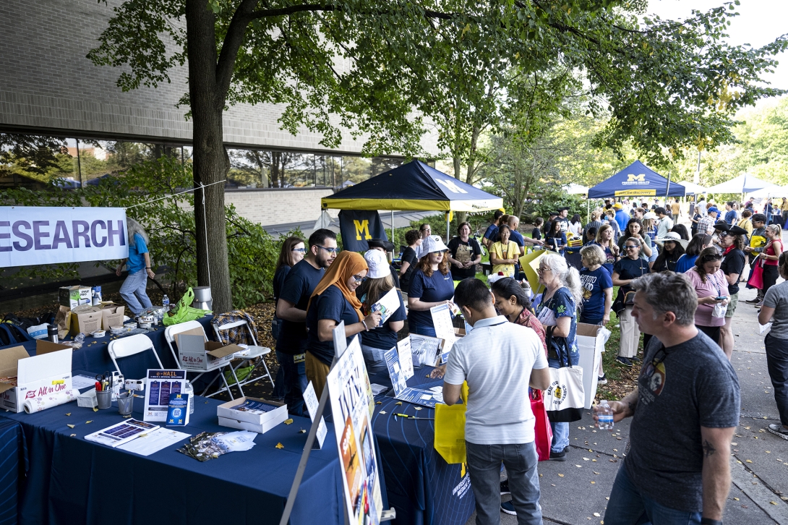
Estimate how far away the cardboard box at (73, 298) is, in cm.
559.0
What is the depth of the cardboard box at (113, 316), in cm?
548.2
